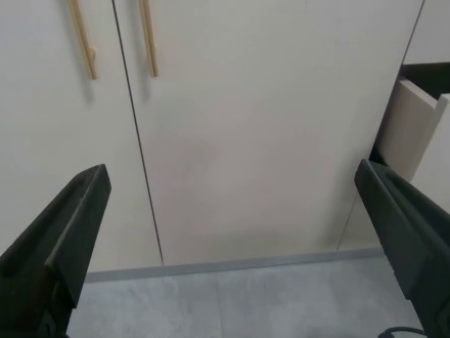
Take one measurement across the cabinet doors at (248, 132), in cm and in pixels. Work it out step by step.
Physical span ≈ 38.3 cm
Edge pixels: (139, 132), (376, 132)
Span in pixels = 376 - 139 = 237 px
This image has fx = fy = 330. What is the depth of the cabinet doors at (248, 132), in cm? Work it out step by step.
Distance = focal length × physical span / span in pixels = 330 × 38.3 / 237 = 53.3 cm
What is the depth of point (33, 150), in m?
0.482
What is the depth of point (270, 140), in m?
0.529
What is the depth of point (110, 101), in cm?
44.9
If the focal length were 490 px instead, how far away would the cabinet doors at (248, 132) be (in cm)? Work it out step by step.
Distance = focal length × physical span / span in pixels = 490 × 38.3 / 237 = 79.2 cm
